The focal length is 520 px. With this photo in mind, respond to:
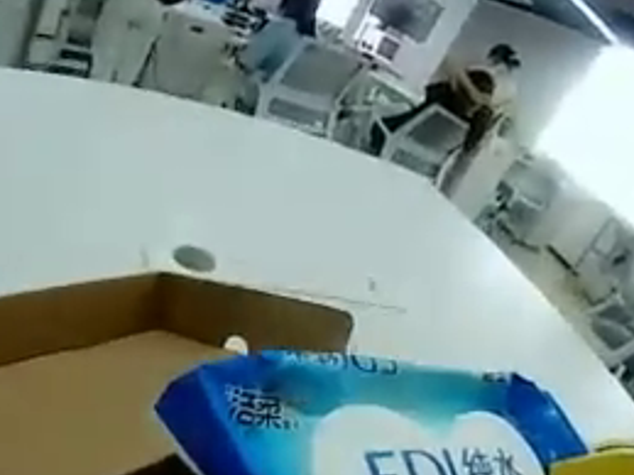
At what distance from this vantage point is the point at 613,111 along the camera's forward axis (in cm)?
427.7

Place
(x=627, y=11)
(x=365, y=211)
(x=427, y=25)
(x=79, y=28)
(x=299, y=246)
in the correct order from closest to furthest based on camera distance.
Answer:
(x=299, y=246)
(x=365, y=211)
(x=79, y=28)
(x=427, y=25)
(x=627, y=11)

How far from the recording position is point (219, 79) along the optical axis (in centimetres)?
287.3

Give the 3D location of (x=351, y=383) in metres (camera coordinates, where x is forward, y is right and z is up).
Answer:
(0.143, 0.010, -0.041)

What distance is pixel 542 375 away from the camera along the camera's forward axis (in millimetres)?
600

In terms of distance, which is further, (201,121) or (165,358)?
(201,121)

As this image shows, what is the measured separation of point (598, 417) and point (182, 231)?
0.565 metres

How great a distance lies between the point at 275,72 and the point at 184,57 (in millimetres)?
613

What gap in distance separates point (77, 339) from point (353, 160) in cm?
84.1

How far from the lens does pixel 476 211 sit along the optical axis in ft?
12.924

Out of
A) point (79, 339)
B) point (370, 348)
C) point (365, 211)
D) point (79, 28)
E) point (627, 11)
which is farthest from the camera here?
point (627, 11)

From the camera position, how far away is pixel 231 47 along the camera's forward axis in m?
2.801

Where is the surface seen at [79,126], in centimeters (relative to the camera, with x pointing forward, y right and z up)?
(64.5, -31.7, 16.8)

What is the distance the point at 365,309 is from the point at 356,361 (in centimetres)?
38.5

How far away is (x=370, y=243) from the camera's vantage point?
0.700 meters

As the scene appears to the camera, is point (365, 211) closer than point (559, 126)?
Yes

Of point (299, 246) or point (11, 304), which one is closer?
point (11, 304)

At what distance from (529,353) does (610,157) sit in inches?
174.05

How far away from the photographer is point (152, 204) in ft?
1.754

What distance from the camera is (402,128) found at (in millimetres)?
2727

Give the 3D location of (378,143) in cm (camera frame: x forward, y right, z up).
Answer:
(285.8, 33.4, 53.7)

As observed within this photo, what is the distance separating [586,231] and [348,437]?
465.1 cm

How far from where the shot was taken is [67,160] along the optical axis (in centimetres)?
54.6
